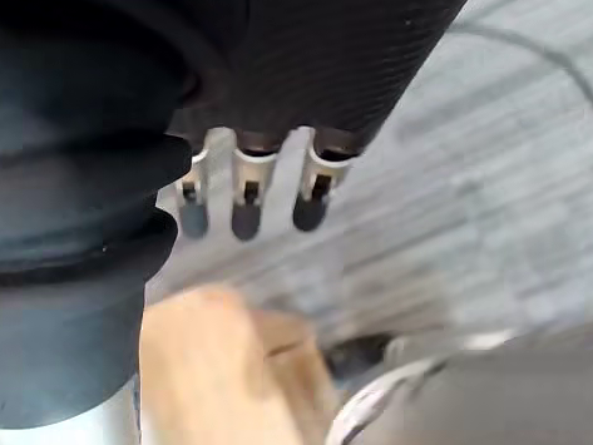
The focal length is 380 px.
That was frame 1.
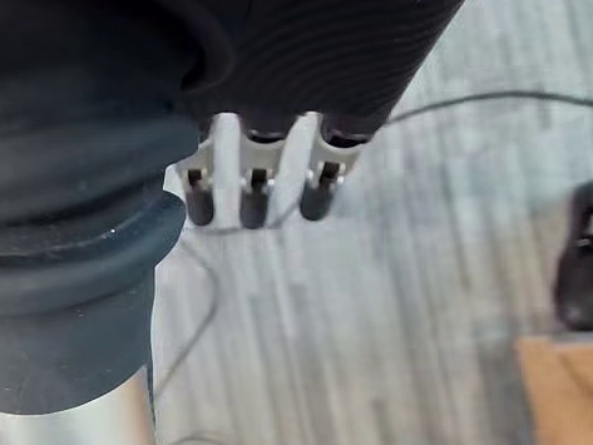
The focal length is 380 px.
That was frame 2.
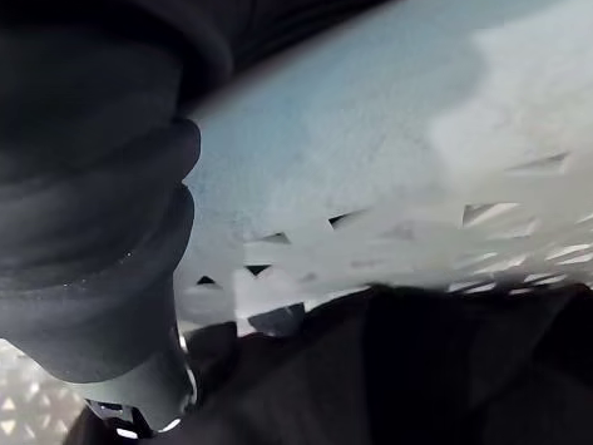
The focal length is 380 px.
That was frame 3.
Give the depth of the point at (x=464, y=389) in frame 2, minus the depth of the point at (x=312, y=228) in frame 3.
507 millimetres
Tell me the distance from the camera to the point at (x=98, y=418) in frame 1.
63 millimetres
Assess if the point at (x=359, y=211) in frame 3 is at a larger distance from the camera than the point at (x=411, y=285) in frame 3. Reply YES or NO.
NO
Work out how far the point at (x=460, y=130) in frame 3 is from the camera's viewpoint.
77 millimetres
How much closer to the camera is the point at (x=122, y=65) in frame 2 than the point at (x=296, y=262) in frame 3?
53 millimetres
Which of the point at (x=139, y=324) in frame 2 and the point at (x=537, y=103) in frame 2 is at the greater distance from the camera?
The point at (x=537, y=103) in frame 2
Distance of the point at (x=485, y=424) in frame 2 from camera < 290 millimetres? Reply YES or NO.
NO
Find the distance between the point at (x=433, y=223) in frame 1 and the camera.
605 millimetres
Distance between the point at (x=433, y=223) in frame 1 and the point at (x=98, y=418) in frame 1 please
593 millimetres
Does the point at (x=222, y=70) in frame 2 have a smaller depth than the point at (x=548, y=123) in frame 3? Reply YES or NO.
YES
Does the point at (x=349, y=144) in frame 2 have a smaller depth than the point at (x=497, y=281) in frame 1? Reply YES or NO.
YES
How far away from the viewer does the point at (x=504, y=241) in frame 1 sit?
586 millimetres
